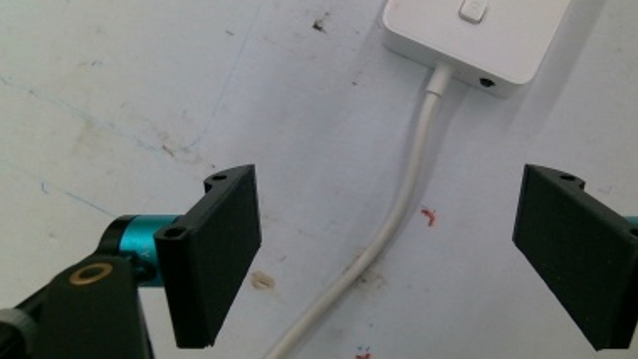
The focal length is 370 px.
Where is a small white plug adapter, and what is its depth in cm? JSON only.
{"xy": [481, 26], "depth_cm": 18.8}
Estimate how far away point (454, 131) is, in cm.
21.8
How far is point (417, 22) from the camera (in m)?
0.191
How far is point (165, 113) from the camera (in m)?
0.238
